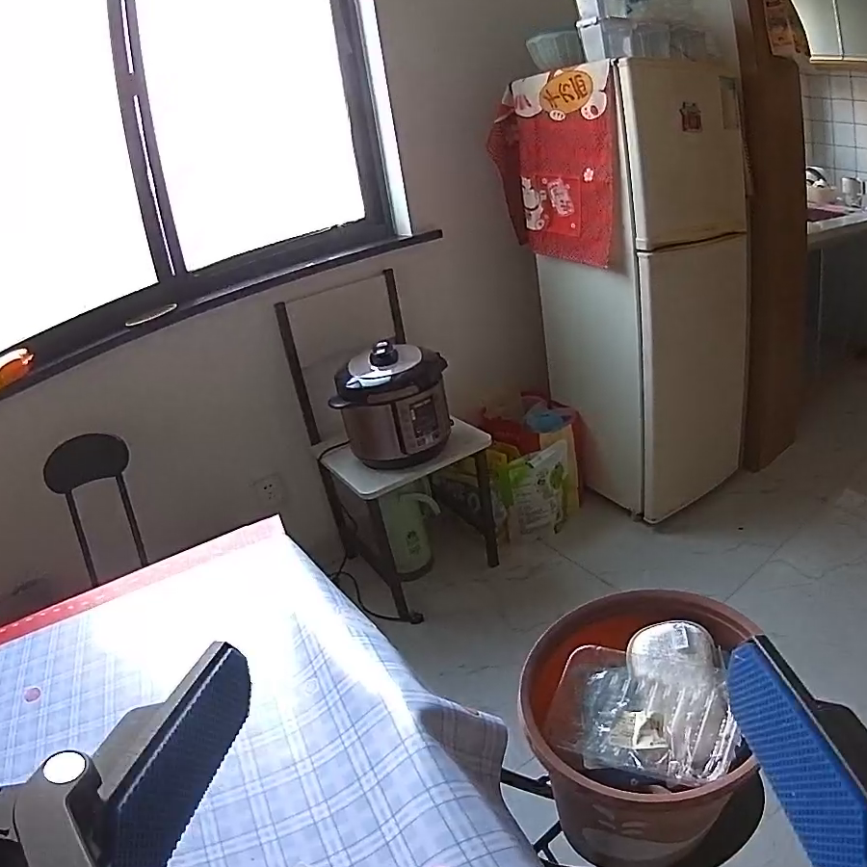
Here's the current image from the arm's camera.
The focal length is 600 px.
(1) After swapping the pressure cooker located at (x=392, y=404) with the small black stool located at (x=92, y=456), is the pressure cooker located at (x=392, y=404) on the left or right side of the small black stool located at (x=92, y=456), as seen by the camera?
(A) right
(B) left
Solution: B
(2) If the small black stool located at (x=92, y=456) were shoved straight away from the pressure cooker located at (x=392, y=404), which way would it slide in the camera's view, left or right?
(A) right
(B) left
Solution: B
